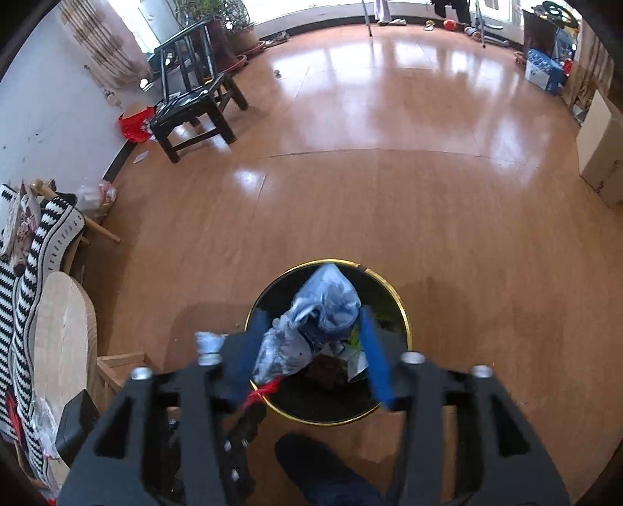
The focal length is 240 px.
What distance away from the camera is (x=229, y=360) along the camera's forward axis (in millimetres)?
82

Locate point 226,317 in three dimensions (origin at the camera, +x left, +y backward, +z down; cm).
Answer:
(25.3, -65.5, 18.0)

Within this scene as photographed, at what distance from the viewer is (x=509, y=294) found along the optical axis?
1.569ft

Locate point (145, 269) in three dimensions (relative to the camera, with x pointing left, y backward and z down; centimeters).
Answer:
(71.3, -83.6, 5.7)

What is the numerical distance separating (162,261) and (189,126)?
3.303 ft

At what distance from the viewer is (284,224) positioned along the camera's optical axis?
2.413ft

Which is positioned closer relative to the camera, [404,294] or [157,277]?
[404,294]

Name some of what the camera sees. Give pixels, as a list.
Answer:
- bench (62, 331)
- blue plastic bag (315, 323)

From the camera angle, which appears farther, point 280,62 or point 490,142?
point 280,62

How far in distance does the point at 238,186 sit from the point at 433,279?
2.447ft

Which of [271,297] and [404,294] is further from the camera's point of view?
[404,294]

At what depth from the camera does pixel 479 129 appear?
0.718 metres

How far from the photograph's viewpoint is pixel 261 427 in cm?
50.3

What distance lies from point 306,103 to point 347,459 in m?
1.398

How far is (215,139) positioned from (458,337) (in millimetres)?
1335

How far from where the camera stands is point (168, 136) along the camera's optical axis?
4.287 feet

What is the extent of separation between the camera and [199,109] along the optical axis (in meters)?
0.856

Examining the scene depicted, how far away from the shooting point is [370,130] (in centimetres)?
82.9
